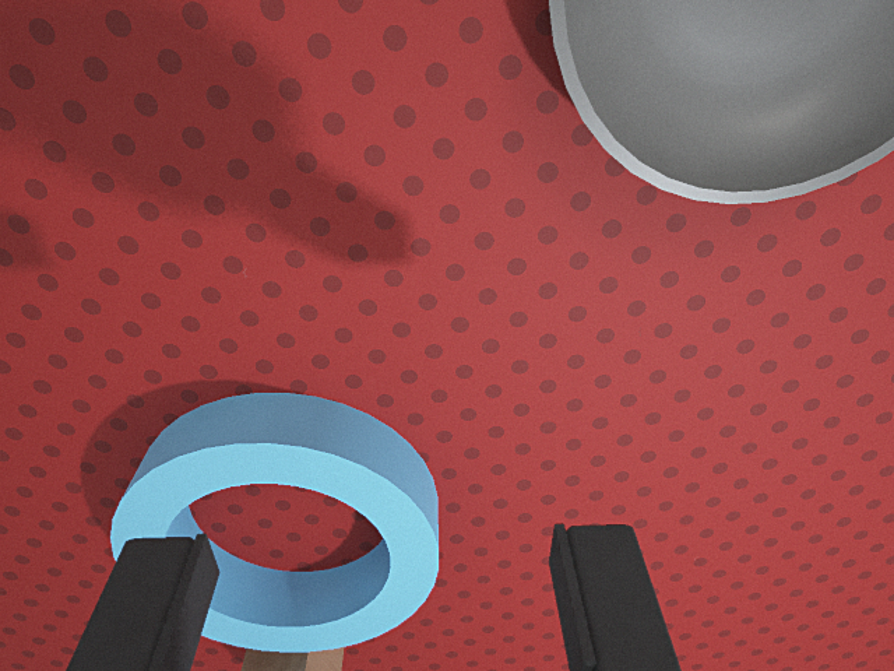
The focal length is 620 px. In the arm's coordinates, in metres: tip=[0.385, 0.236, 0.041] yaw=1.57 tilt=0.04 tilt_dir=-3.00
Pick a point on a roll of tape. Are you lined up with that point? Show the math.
Roll of tape: at (308, 459)
Going straight down, the gripper lands at: (399, 326)
Gap right in the picture ≈ -0.028 m
Gap up in the picture ≈ -0.032 m
Picture right, in the arm's axes = (cos(yaw), sin(yaw)) = (cos(1.57), sin(1.57)) = (0.001, 1.000)
Picture up, in the arm's axes = (-sin(yaw), cos(yaw)) = (-1.000, 0.001)
Move = gap right × picture right + gap up × picture up = -0.028 × (0.001, 1.000) + (-0.032) × (-1.000, 0.001) = (0.032, -0.028) m
Target = tip + move = (0.385, 0.236) + (0.032, -0.028) = (0.417, 0.208) m
Distance to move = √(0.032² + (-0.028)²) = 0.043 m
Lined up (within 0.02 m)? 0.043 ≥ 0.02, so no
